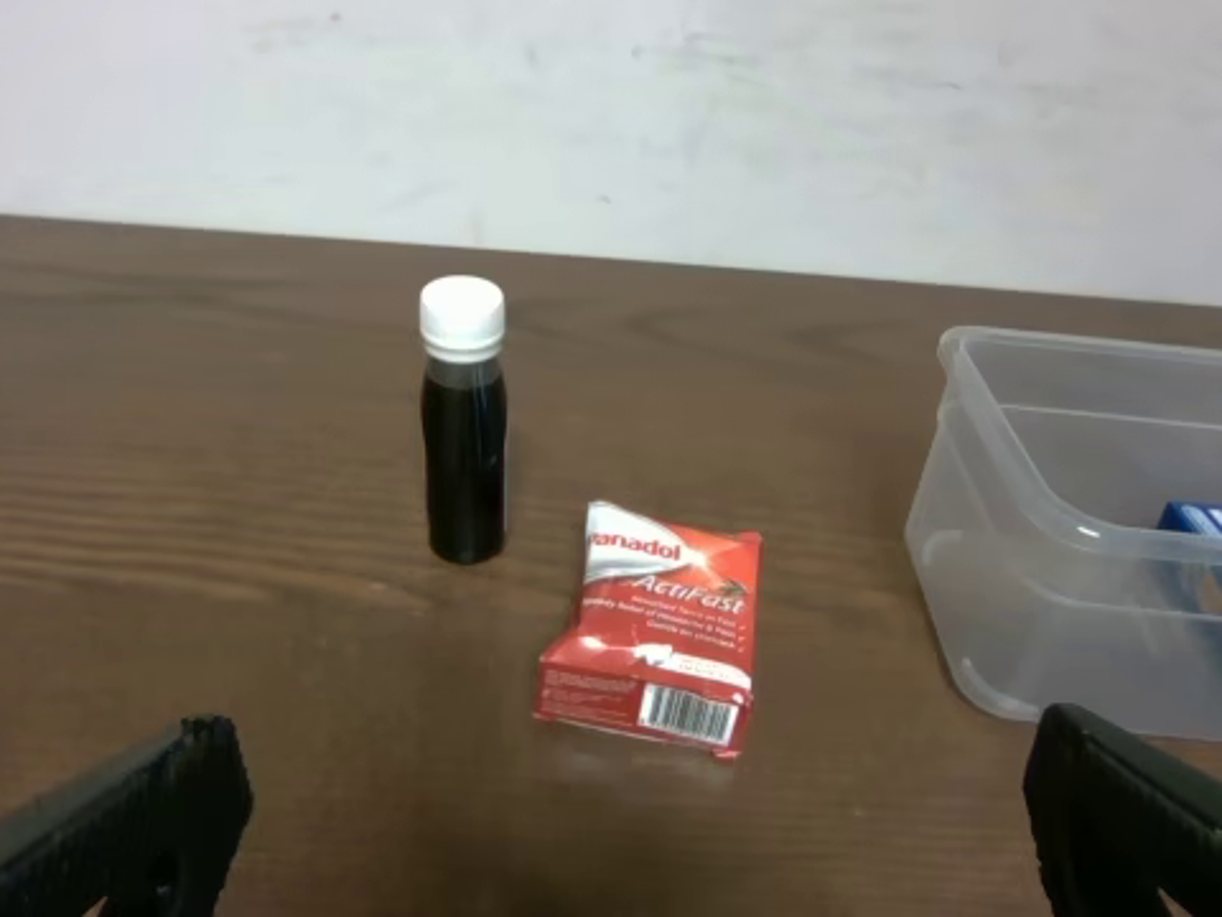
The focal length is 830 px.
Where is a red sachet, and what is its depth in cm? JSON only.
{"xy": [653, 625], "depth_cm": 27.6}
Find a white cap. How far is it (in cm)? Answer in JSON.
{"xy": [464, 317], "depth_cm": 28.3}
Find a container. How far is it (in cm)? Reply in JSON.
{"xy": [994, 587], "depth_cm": 28.4}
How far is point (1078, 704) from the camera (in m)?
0.29
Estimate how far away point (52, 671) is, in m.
0.28
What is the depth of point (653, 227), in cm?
59.3
